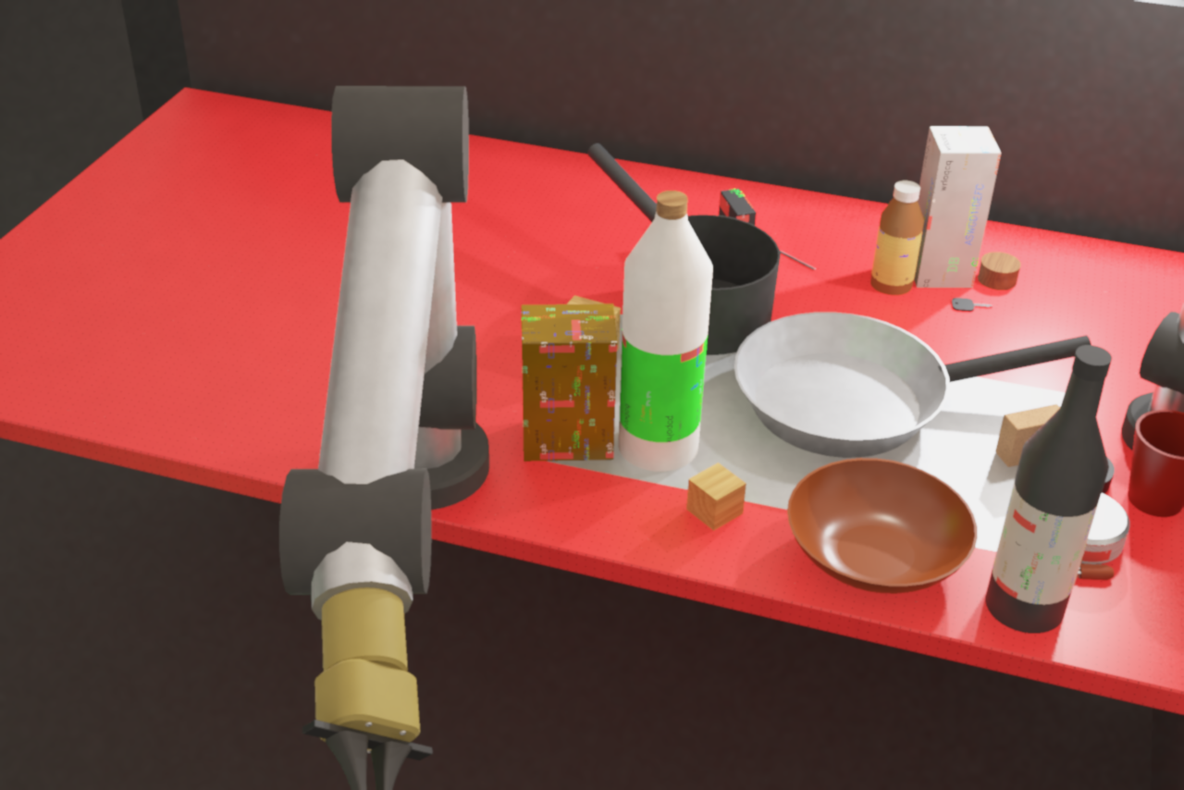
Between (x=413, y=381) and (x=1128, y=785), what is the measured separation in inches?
59.43

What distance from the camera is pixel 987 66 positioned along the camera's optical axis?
1926mm

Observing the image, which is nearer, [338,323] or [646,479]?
[338,323]

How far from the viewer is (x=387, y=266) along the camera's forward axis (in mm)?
1273

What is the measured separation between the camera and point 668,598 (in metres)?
2.551

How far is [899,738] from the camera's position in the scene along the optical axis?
2.316 metres

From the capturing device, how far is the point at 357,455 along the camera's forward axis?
1230 millimetres

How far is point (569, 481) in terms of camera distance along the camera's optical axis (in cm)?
157.1

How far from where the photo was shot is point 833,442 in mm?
1576

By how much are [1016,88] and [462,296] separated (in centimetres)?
77.5

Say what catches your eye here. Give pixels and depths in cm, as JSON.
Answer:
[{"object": "pan", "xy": [858, 380], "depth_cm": 171.4}, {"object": "bottle", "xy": [664, 340], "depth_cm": 148.1}]

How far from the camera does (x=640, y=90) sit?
209.9cm

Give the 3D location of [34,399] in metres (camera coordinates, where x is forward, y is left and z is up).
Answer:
(1.668, 0.630, -0.005)

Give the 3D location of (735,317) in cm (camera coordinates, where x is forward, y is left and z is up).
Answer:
(172.7, -16.9, 9.0)

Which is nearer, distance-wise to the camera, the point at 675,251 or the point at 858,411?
the point at 675,251

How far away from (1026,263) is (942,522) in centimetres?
57.0

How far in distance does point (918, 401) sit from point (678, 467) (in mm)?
304

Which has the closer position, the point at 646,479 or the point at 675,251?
the point at 675,251
